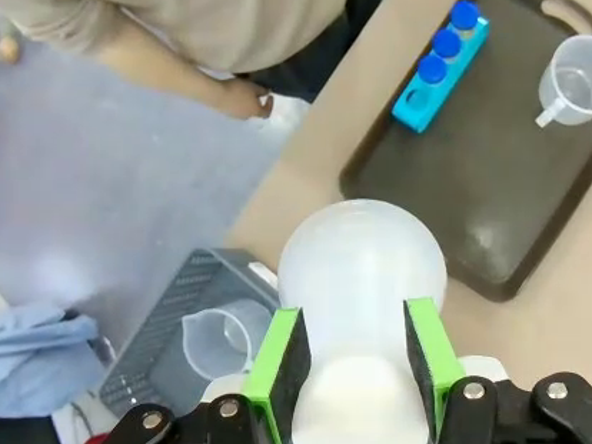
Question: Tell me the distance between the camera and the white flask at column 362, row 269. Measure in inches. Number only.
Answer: 7.3

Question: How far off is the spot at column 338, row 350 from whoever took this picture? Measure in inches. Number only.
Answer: 5.4

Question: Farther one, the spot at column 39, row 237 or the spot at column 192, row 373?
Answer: spot at column 39, row 237

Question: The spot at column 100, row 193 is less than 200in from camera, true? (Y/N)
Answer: Y

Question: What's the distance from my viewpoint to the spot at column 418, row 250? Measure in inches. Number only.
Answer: 8.0

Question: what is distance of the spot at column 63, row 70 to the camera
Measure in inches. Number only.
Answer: 77.4

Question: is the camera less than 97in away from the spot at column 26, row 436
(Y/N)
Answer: Y

